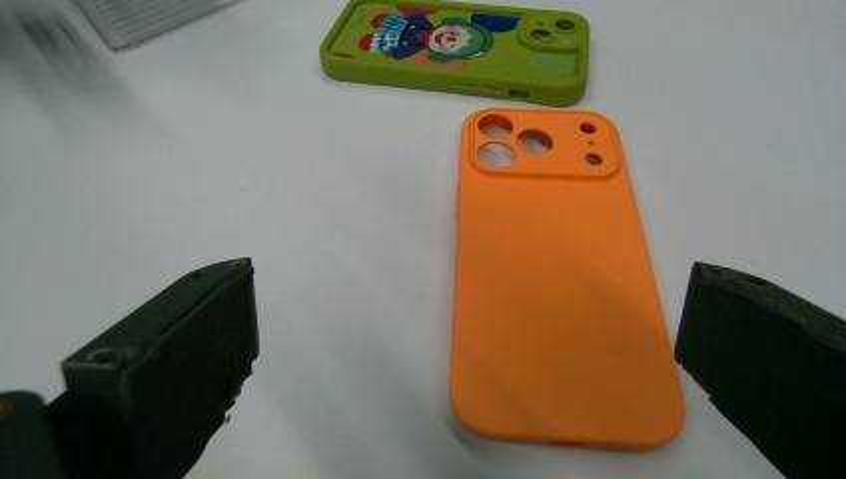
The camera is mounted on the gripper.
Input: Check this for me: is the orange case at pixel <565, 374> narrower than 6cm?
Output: Nope.
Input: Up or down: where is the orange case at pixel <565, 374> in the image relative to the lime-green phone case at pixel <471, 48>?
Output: down
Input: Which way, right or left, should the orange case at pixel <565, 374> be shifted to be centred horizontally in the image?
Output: left
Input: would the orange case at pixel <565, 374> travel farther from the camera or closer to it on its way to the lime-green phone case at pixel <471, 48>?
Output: farther
